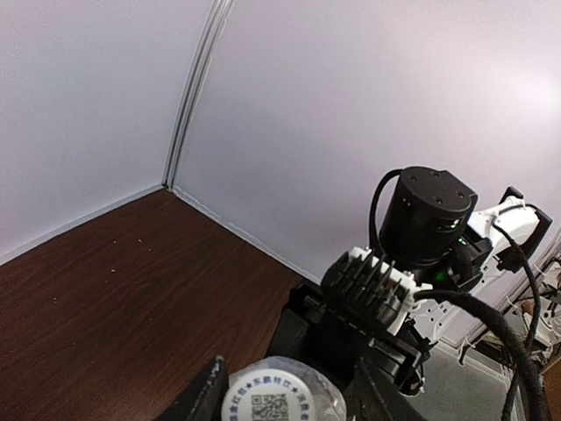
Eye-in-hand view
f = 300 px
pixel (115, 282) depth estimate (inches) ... 19.4
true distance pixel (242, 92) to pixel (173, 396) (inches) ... 26.5
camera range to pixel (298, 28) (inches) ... 23.1
